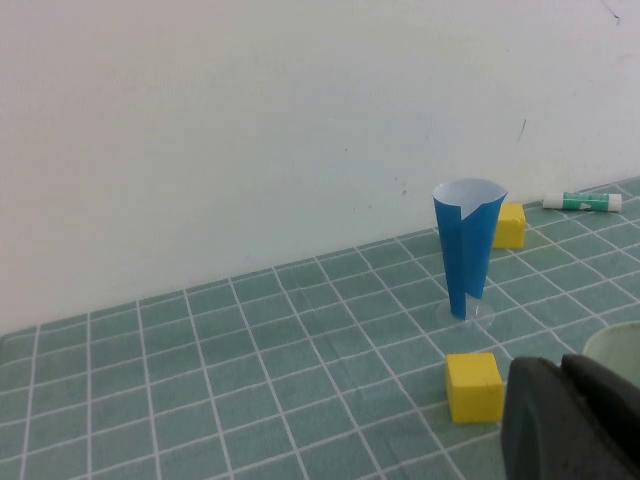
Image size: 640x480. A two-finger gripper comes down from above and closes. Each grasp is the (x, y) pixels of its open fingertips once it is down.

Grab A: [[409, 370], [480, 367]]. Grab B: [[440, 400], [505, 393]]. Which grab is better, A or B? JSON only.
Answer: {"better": "B", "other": "misses"}

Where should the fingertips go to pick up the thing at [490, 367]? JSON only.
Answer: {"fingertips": [[435, 399], [511, 396]]}

